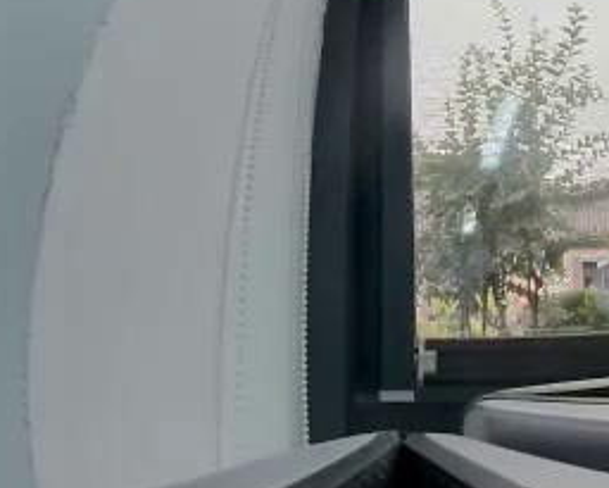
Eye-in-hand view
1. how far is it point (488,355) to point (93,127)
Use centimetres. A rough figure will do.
32
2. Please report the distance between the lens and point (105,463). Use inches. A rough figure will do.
4
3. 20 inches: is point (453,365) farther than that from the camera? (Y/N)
N
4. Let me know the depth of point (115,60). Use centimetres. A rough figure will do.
11
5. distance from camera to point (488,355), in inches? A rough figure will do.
11
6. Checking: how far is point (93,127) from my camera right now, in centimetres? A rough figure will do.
11
